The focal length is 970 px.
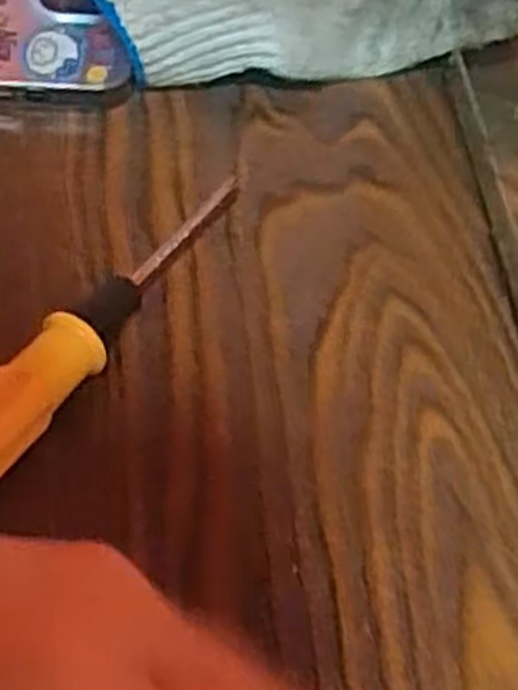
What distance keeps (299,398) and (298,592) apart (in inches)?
2.27

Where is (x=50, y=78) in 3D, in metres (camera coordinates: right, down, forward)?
(-0.070, -0.089, 0.321)

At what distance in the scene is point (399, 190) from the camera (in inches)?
12.89

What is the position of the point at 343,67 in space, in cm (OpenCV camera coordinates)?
(2.8, -9.6, 34.5)

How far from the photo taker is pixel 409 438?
274 millimetres

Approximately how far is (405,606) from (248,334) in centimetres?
8.9

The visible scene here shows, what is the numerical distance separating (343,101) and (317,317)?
95 mm

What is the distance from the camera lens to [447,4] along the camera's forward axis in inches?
13.52

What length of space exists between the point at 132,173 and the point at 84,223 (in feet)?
0.084

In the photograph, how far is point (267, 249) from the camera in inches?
11.93

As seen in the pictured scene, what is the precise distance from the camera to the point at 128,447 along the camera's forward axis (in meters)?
0.263

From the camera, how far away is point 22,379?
242 millimetres

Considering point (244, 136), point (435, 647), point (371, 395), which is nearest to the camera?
point (435, 647)

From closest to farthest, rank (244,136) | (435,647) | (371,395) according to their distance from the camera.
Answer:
(435,647) < (371,395) < (244,136)

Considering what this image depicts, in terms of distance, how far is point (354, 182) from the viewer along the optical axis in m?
0.326

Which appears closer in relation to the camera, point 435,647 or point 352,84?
point 435,647

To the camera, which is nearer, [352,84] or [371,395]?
[371,395]

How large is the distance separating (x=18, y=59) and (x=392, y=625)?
217mm

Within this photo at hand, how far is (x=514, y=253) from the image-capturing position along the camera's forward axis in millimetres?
306

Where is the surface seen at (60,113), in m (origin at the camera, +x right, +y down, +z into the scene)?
(-0.067, -0.077, 0.322)

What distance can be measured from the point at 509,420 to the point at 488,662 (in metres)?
0.073

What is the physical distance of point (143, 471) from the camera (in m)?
0.260

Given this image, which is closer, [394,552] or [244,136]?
[394,552]
